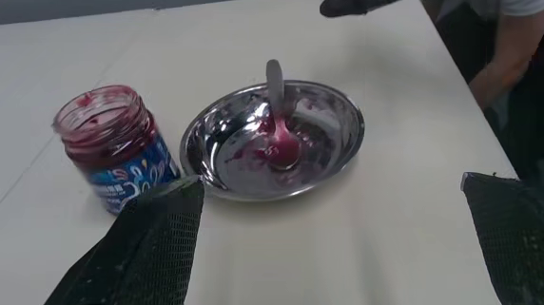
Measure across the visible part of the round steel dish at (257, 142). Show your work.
True size ≈ 13.7 cm
Opposite edges: (180, 151), (363, 131)
Size in the image = sqrt((363 - 180)^2 + (151 - 131)^2) = 184 px
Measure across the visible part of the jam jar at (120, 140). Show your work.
True size ≈ 5.2 cm
Opposite edges: (77, 166), (154, 121)
Size in the image = sqrt((154 - 77)^2 + (166 - 121)^2) = 89 px
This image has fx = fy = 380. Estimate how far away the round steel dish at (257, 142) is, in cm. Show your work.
Distance = focal length * true size / size in the image = 380 * 13.7 / 184 = 28.3 cm
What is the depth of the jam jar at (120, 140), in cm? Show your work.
Distance = focal length * true size / size in the image = 380 * 5.2 / 89 = 22.2 cm
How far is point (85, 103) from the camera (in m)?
0.231
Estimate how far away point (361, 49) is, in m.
0.421
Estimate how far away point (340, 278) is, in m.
0.217
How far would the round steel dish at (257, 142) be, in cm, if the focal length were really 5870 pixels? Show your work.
Distance = focal length * true size / size in the image = 5870 * 13.7 / 184 = 437.1 cm
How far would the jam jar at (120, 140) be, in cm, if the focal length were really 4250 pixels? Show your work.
Distance = focal length * true size / size in the image = 4250 * 5.2 / 89 = 248.3 cm
